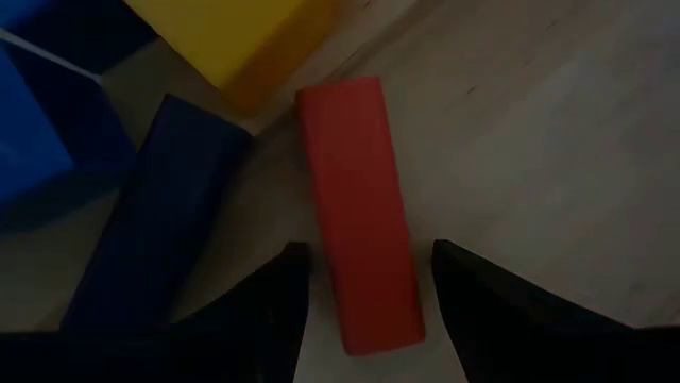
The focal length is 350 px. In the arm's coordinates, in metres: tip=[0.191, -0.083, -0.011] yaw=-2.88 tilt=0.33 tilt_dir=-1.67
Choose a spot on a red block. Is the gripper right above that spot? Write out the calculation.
Red block: pixel (341, 107)
Where the gripper would land: (374, 254)
Offset right in the image ~ -0.012 m
Offset up in the image ~ 0.044 m
Image right, in the arm's axes = (cos(yaw), sin(yaw)) = (cos(-2.88), sin(-2.88)) = (-0.966, -0.259)
Image up, in the arm's axes = (-sin(yaw), cos(yaw)) = (0.259, -0.966)
Move = offset right * image right + offset up * image up = -0.012 * (-0.966, -0.259) + 0.044 * (0.259, -0.966) = (0.023, -0.039) m
Goal = tip + move = (0.191, -0.083) + (0.023, -0.039) = (0.214, -0.122) m
Distance to move = sqrt(0.023**2 + (-0.039)**2) = 0.045 m
Lined up (within 0.02 m)? 0.045 >= 0.02, so no
